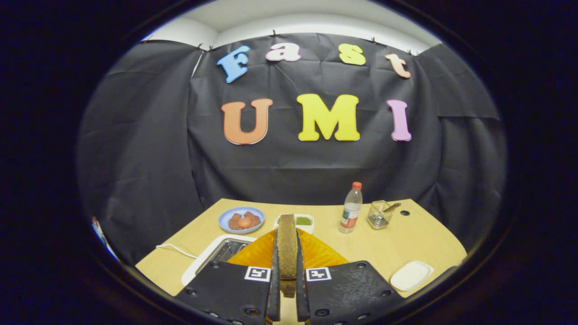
**Report the depth value at the orange plate @ [318, 255].**
about 8.4 cm

**whether the white toaster @ [216, 253] is farther from the viewer than the blue plate @ [226, 224]**
no

**Could you work out the distance between the orange plate @ [318, 255] and the white toaster @ [216, 253]?**
about 24.6 cm

**What is the distance between the camera and the small white tray @ [309, 224]?**
about 53.5 cm

**quick q: the plastic bottle @ [351, 208] under 90 cm from the cam?**
yes

**the camera and the surface at [249, 122] more than 200 cm apart?**
no

